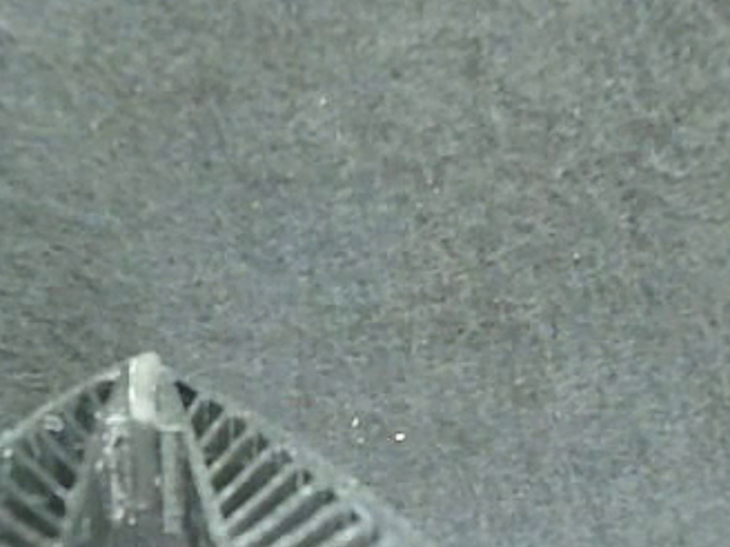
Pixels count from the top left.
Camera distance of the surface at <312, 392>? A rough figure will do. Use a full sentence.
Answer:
Measured from the camera, the surface at <312, 392> is 149 millimetres away.
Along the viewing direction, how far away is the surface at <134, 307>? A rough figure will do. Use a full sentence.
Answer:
The z-distance from the camera to the surface at <134, 307> is 141 millimetres.
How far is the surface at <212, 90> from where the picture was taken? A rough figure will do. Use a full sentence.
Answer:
Judging by eye, the surface at <212, 90> is 141 millimetres from the camera.
